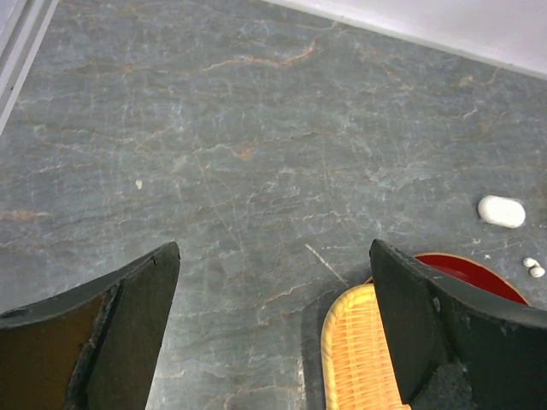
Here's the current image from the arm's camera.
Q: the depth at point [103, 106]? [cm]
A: roughly 39.2 centimetres
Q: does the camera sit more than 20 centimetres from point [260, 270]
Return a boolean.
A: true
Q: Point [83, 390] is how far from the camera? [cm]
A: roughly 7.7 centimetres
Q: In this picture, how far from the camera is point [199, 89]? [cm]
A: roughly 42.9 centimetres
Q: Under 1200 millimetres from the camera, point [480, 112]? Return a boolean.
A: true
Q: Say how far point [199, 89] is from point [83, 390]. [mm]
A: roughly 405 millimetres
